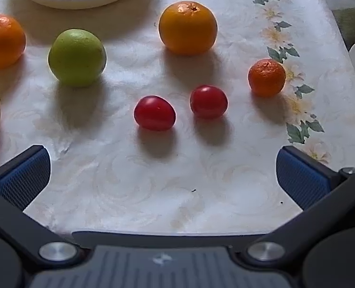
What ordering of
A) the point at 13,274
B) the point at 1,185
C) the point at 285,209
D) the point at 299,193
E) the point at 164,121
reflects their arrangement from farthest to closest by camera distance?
the point at 164,121, the point at 285,209, the point at 299,193, the point at 1,185, the point at 13,274

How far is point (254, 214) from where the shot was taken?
0.895 feet

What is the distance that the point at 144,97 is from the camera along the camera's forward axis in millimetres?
300

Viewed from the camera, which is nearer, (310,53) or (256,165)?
(256,165)

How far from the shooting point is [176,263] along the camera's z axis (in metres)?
0.060

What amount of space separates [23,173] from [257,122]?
0.246 metres

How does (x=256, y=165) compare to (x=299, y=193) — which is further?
(x=256, y=165)

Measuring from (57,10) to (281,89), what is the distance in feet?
0.866

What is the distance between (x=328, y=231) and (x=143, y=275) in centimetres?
4.0

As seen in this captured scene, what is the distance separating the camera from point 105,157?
290 mm

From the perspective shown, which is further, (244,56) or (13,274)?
(244,56)

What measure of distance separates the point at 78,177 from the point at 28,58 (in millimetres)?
146

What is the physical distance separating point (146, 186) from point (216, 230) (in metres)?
0.065

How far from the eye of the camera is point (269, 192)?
284mm

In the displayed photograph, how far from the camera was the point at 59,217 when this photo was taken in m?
0.259

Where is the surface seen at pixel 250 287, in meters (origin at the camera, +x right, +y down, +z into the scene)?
(0.012, 0.024, 0.054)

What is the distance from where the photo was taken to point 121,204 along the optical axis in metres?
0.270

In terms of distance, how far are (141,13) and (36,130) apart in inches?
7.16

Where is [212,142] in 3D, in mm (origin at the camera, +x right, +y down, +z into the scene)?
(30, -1, 305)

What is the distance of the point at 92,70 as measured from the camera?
301 millimetres

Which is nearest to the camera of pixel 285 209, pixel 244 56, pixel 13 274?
pixel 13 274

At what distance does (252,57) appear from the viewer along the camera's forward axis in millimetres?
360

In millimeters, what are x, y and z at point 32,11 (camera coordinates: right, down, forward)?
(-170, -150, 369)
